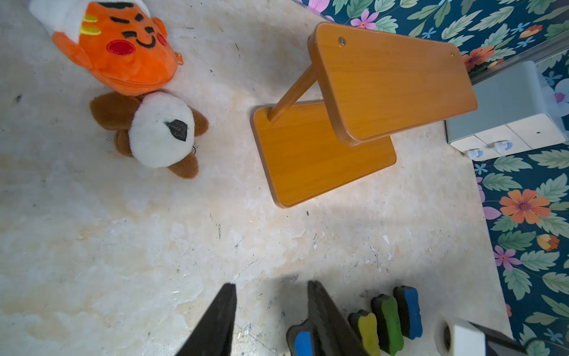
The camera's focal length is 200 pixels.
Input: How far are the tips of the gripper jaws from the orange plush at (123, 46), in inches?
Output: 8.6
Input: How far are the tips of the gripper jaws from the brown-white plush at (157, 133), in inches?
Output: 6.8
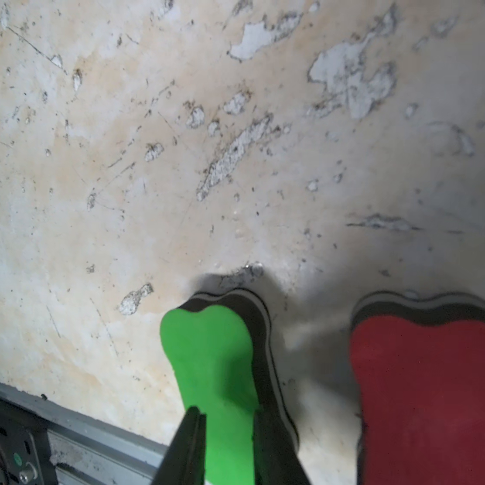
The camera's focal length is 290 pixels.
Input: How far are the tips of the gripper jaws from the green foam eraser at (209, 362), in inches?
Output: 0.7
Input: How far are the tips of the gripper jaws from the red foam eraser at (436, 398), in inches?
Output: 2.4
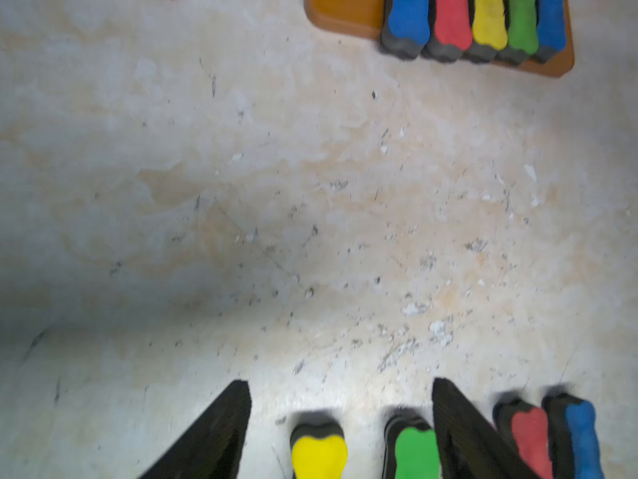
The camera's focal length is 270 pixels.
Input: How far are the tips of the gripper jaws from the yellow eraser at (319, 454), in inches?
Output: 4.5
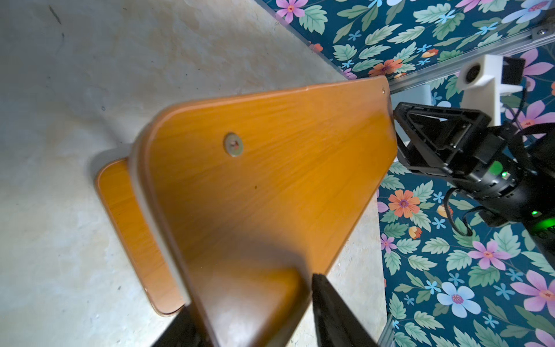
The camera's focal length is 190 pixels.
Input: How far are the tips of the gripper jaws from the top board at (270, 180), in inches?
Output: 2.0
